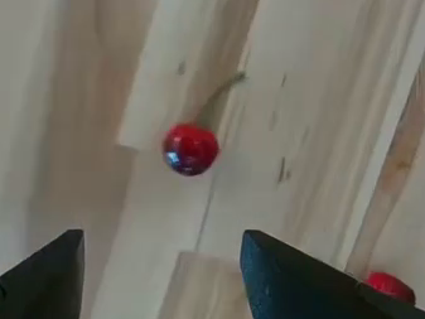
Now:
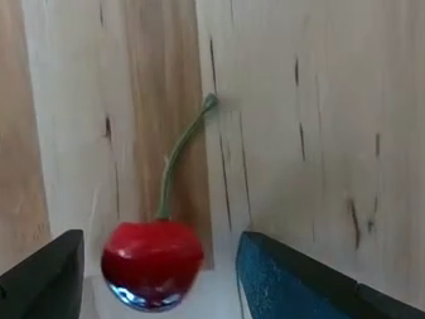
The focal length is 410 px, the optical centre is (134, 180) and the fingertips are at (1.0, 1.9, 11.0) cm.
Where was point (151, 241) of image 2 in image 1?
[192, 133]
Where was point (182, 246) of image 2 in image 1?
[206, 140]
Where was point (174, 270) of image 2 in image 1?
[201, 153]
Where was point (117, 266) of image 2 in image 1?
[171, 144]
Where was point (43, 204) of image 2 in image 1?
[130, 98]
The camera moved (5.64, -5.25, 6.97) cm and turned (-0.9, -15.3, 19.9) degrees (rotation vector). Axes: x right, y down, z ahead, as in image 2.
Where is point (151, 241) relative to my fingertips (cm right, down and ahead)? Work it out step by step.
Same point in image 1: (192, 133)
Lens distortion: small
Without the rotation = (192, 133) rotated by (0.9, 15.3, -19.9) degrees = (286, 85)
Disparity in y = 85 - 241 = -156 px
Pixels from centre = 85 - 180 = -95 px
Depth = (focal length · move down - pixels from centre · move ahead) / disparity = (410 · (-5.25) - (-95) · 6.97) / (-156) = (-2152.5 - (-662.15)) / (-156) = -1490.35 / (-156) = 9.6 cm
Right of the camera = (x - centre x) · depth / focal length = (151 - 134) · 9.6 / 410 = 0.4 cm
Down from the camera = (y - centre y) · depth / focal length = (241 - 180) · 9.6 / 410 = 1.4 cm
Offset = (right, down, depth) - fingertips = (0.4, 1.4, 9.6) - (1.0, 1.9, 11.0) = (-0.6, -0.5, -1.4) cm
Between the fingers? yes
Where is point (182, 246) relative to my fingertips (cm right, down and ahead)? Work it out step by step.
Same point in image 1: (206, 140)
Lens distortion: small
Without the rotation = (206, 140) rotated by (0.9, 15.3, -19.9) degrees = (304, 86)
Disparity in y = 86 - 246 = -160 px
Pixels from centre = 86 - 180 = -94 px
Depth = (focal length · move down - pixels from centre · move ahead) / disparity = (410 · (-5.25) - (-94) · 6.97) / (-160) = (-2152.5 - (-655.18)) / (-160) = -1497.32 / (-160) = 9.4 cm
Right of the camera = (x - centre x) · depth / focal length = (182 - 134) · 9.4 / 410 = 1.1 cm
Down from the camera = (y - centre y) · depth / focal length = (246 - 180) · 9.4 / 410 = 1.5 cm
Offset = (right, down, depth) - fingertips = (1.1, 1.5, 9.4) - (1.0, 1.9, 11.0) = (0.1, -0.4, -1.6) cm
Between the fingers? yes
